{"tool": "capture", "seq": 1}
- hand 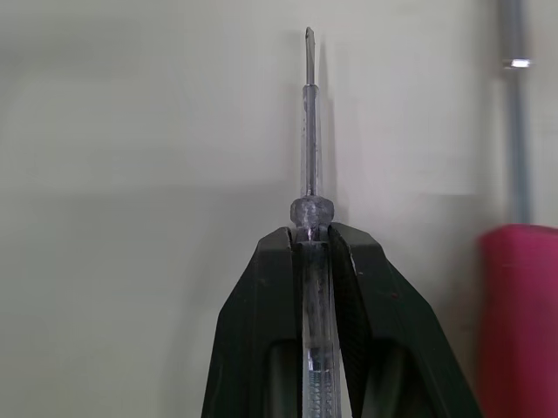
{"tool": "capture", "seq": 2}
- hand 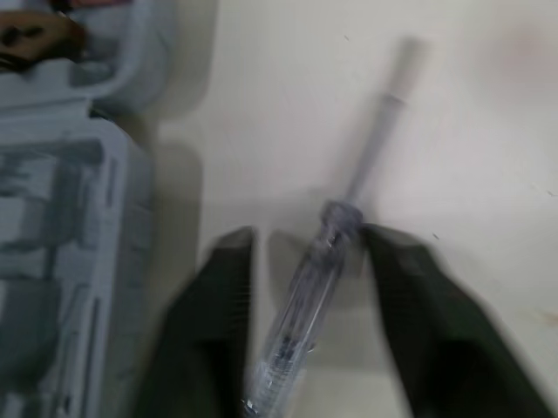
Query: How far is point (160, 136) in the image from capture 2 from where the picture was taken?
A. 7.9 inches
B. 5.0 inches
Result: B.
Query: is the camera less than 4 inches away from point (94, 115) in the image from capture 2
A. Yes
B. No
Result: B.
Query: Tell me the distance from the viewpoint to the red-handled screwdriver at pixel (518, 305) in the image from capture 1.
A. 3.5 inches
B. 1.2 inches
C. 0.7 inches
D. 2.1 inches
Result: A.
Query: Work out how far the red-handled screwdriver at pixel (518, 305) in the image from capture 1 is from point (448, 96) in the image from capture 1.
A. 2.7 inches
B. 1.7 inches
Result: A.
